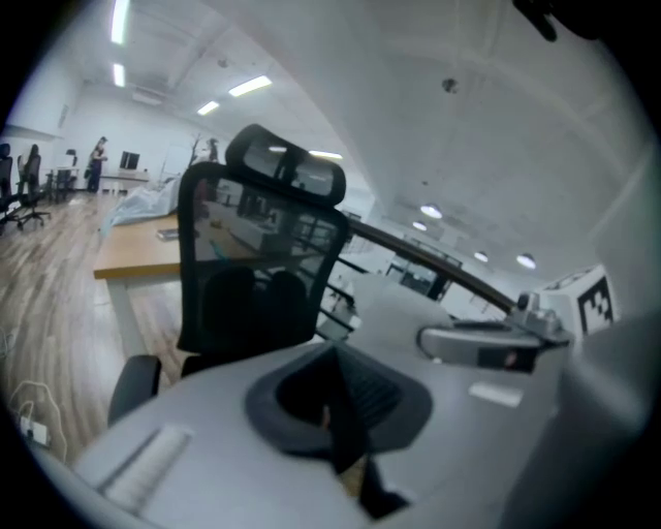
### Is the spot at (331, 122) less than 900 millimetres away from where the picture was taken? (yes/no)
no

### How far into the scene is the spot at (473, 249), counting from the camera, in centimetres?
~484.4 centimetres

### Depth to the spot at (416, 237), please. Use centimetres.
~611.8 centimetres

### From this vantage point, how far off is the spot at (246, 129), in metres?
~0.270 metres

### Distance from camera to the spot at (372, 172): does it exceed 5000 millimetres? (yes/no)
no

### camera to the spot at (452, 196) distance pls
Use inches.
~141.4 inches

